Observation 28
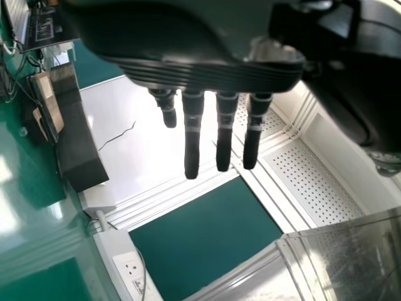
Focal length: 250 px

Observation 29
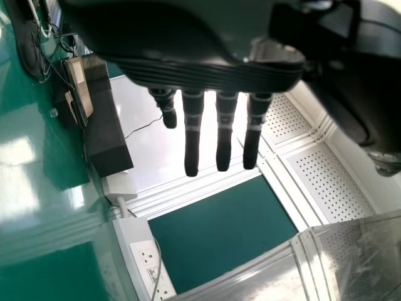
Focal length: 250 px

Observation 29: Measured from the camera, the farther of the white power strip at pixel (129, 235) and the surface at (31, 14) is the white power strip at pixel (129, 235).
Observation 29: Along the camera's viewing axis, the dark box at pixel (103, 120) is 0.618 metres out.
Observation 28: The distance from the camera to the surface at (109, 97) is 1.067 metres.
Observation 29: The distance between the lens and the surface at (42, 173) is 0.277 metres.
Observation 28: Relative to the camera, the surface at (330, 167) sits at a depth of 0.946 metres.
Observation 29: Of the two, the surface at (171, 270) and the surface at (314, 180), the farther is the surface at (314, 180).
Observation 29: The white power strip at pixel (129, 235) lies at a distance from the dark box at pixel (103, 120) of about 0.323 metres.
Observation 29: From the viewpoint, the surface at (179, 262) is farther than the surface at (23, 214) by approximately 0.468 metres.
